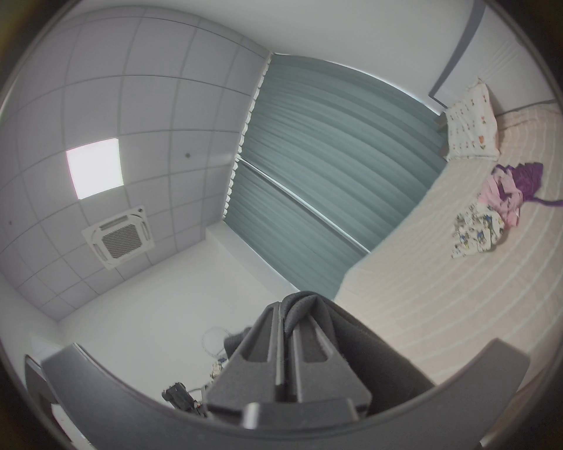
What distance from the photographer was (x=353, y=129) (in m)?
1.436

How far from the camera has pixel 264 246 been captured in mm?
2974

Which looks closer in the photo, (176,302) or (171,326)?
(171,326)

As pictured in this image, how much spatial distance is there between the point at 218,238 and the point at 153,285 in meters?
1.604

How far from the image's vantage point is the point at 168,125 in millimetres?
1304

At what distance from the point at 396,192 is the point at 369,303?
4.154 ft

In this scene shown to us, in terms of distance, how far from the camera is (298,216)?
2278 millimetres

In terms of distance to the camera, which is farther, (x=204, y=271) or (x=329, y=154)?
(x=204, y=271)

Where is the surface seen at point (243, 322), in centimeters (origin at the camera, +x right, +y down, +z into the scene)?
(-64.7, 168.8, 231.3)

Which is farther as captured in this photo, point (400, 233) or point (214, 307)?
point (214, 307)

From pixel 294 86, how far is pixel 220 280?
3.397 meters

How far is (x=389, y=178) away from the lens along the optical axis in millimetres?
1422

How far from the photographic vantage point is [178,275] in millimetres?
2504

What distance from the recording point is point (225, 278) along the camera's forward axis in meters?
2.787

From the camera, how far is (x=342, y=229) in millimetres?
1963

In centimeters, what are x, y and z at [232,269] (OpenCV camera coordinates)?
(-100.2, 91.1, 296.7)

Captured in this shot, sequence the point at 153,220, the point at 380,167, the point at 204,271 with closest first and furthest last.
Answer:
the point at 380,167, the point at 153,220, the point at 204,271

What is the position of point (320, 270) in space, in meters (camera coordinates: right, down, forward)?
(0.661, 0.751, 2.419)

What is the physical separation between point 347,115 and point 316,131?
0.417 metres

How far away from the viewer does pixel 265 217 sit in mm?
2675

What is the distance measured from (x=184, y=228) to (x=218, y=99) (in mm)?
2296

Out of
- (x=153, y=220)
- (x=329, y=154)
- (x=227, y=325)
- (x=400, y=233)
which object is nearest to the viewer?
(x=400, y=233)

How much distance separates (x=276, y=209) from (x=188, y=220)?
1.691 metres
